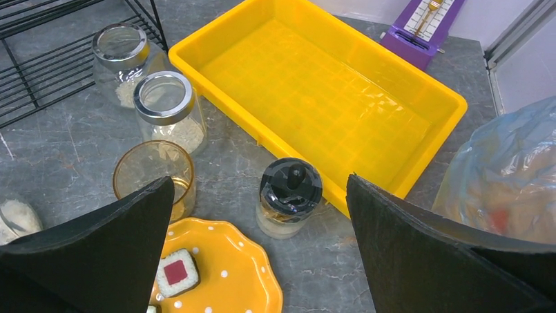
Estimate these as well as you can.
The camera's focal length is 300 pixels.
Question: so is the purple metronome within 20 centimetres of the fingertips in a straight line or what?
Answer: no

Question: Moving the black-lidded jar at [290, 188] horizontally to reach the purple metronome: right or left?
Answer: right

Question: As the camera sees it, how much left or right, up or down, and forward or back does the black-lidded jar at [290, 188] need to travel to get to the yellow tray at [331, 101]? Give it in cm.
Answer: 8.4 centimetres to the right, 11.3 centimetres up, 18.9 centimetres forward

